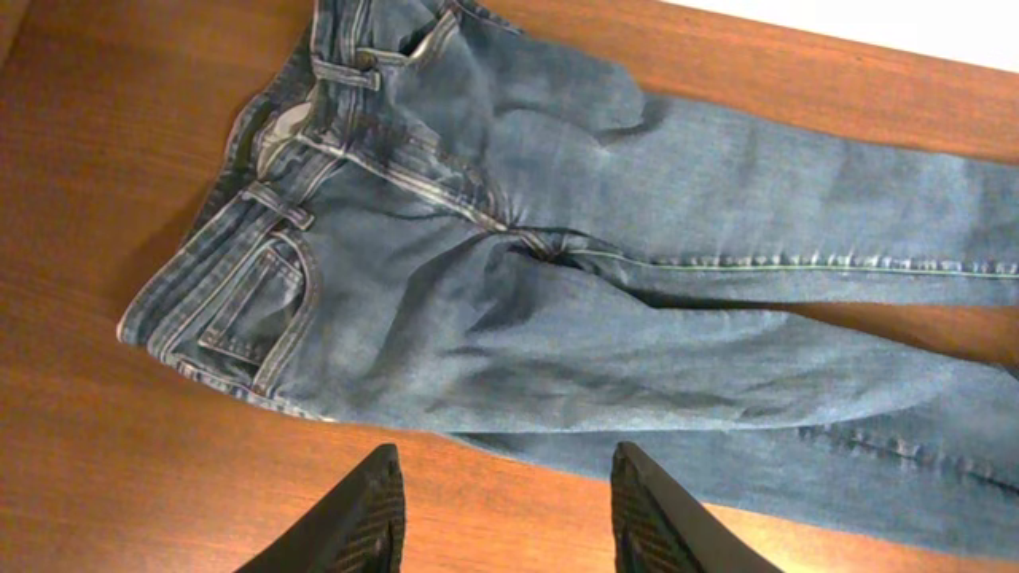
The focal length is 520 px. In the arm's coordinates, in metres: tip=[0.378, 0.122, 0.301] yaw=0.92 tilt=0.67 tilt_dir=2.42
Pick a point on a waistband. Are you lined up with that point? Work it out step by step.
Waistband: pixel (255, 207)
Going straight down, the gripper lands at: (484, 418)
Error right in the picture ≈ -0.180 m
Error up in the picture ≈ 0.156 m
Picture right, in the arm's axes = (cos(yaw), sin(yaw)) = (cos(0.92), sin(0.92)) = (0.606, 0.796)
Picture up, in the arm's axes = (-sin(yaw), cos(yaw)) = (-0.796, 0.606)
Move = error right * picture right + error up * picture up = -0.180 * (0.606, 0.796) + 0.156 * (-0.796, 0.606) = (-0.233, -0.049) m
New position = tip + move = (0.378, 0.122) + (-0.233, -0.049) = (0.145, 0.073) m
Length of the move = sqrt((-0.233)^2 + (-0.049)^2) = 0.238 m
Lined up (within 0.02 m)? 0.238 >= 0.02, so no
